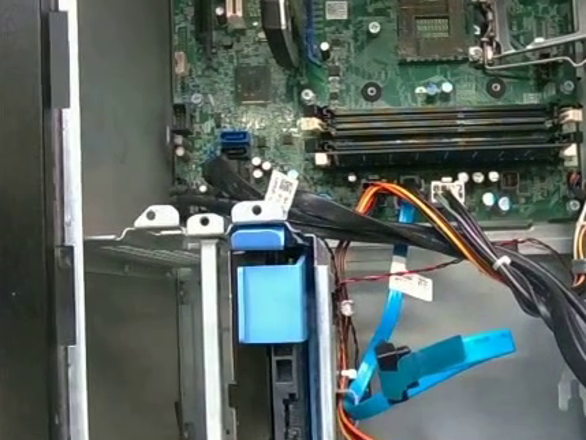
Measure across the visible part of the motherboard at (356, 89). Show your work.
Physical span ≈ 24.3 cm
Edges: (174, 89), (578, 89)
Span in the image = 578 − 174 = 404 px
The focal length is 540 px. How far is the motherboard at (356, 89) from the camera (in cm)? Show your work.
Depth = focal length × physical span ÷ span in the image = 540 × 24.3 ÷ 404 = 32.5 cm
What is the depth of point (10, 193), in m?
0.166
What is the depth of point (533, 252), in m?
0.328
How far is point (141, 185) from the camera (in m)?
0.271
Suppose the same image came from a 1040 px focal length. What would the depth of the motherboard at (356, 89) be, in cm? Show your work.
Depth = focal length × physical span ÷ span in the image = 1040 × 24.3 ÷ 404 = 62.6 cm
